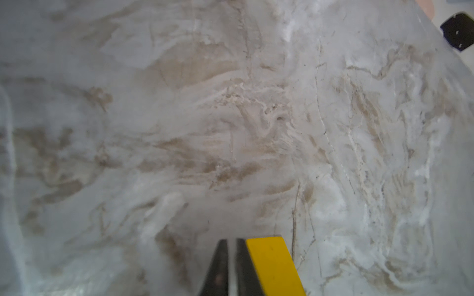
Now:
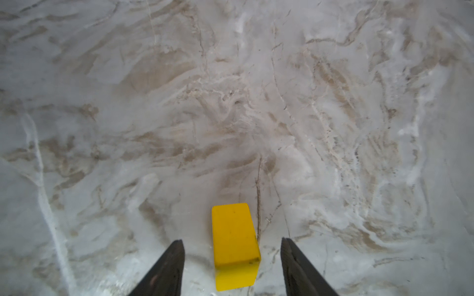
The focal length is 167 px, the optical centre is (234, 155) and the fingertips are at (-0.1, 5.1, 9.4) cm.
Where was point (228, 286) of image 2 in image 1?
out of view
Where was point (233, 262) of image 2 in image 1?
out of view
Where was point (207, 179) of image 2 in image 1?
[242, 205]
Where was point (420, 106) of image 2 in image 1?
[431, 150]
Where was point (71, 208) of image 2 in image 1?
[56, 233]
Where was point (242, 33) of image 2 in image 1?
[289, 43]
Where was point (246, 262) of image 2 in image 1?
out of view
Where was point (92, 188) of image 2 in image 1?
[92, 206]
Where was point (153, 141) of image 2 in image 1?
[181, 151]
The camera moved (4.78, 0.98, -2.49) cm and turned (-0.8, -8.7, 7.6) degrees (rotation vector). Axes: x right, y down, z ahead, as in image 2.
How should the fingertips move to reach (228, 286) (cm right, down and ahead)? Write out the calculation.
Same point in image 1: out of view, so can't triangulate
Estimated depth ≈ 11.1 cm
Right of the camera ≈ -0.4 cm
Down from the camera ≈ 8.2 cm
From the fingertips = (right, down, depth) - fingertips = (-0.4, 8.2, 11.1) - (-0.1, 5.1, 9.4) = (-0.3, 3.1, 1.7) cm
Between the fingers? no
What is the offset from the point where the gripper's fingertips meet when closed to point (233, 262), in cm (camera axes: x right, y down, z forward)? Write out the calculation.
Same point in image 1: out of view, so can't triangulate
Estimated depth ≈ 9.9 cm
Right of the camera ≈ -0.1 cm
Down from the camera ≈ 6.0 cm
From the fingertips = (right, down, depth) - fingertips = (-0.1, 6.0, 9.9) - (-0.1, 5.1, 9.4) = (0.0, 0.9, 0.5) cm
Between the fingers? maybe
